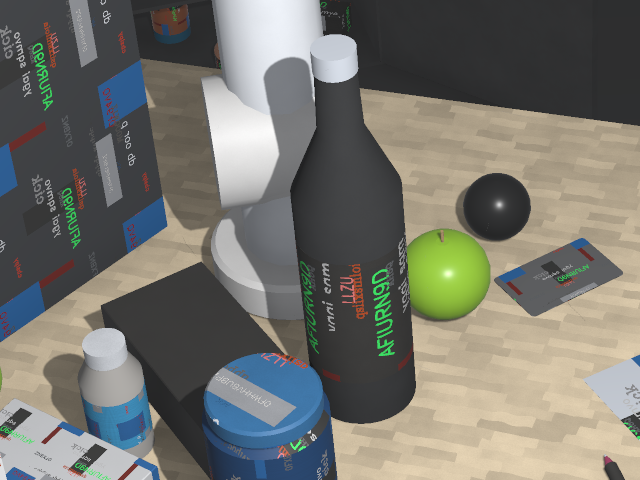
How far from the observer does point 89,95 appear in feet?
5.07

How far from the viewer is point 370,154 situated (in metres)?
1.36

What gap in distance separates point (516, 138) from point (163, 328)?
38.8 centimetres

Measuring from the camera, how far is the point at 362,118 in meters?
1.35

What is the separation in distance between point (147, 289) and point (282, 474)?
27.3cm

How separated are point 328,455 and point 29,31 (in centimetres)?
38.2

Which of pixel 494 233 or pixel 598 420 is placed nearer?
pixel 598 420

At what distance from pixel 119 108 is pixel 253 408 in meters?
0.35

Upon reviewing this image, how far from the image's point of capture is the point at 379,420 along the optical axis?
4.863ft

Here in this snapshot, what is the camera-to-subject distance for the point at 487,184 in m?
1.60

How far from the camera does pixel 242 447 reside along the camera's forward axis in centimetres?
130.8

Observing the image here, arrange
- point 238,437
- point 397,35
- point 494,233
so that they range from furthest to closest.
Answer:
point 397,35 > point 494,233 > point 238,437

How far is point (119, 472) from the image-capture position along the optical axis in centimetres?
135.3

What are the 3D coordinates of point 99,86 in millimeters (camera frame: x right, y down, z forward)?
(-166, -115, 1548)

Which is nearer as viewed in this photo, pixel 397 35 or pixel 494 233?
pixel 494 233

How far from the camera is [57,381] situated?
1543mm

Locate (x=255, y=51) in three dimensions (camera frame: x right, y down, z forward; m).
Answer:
(-0.046, -0.134, 1.465)
